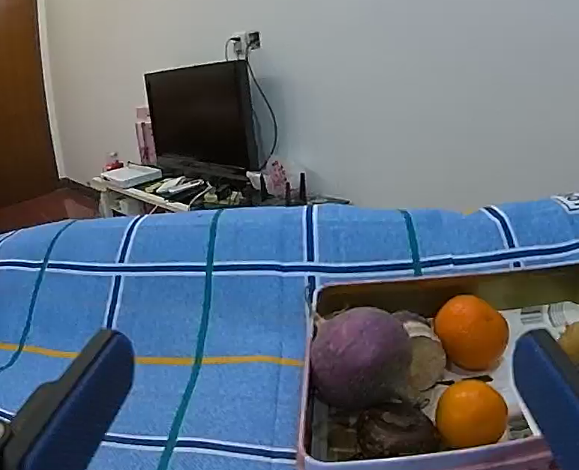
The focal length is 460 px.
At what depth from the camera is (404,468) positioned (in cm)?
15.4

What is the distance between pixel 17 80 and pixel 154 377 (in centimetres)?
450.7

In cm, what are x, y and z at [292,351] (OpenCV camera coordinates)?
(0.1, 7.9, 30.5)

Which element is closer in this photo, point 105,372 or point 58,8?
point 105,372

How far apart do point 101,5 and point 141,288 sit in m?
3.110

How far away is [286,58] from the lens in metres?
1.701

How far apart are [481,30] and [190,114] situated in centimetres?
131.7

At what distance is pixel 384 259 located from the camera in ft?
1.111

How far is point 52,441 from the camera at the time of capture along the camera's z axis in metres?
0.070

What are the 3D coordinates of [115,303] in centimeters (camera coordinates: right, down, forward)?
(-13.9, 5.6, 34.7)

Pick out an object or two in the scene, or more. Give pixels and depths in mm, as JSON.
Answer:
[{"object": "dark television", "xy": [200, 117], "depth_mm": 1958}, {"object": "blue checked cloth", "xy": [214, 289], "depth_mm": 347}]

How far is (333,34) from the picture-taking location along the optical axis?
150.5cm

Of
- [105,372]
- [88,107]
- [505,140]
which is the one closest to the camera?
[105,372]

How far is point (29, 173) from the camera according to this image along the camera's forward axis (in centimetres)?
396.9

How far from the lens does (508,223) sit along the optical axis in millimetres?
334

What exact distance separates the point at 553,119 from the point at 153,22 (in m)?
2.124

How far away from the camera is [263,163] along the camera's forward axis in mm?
1896

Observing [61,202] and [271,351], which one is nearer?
[271,351]
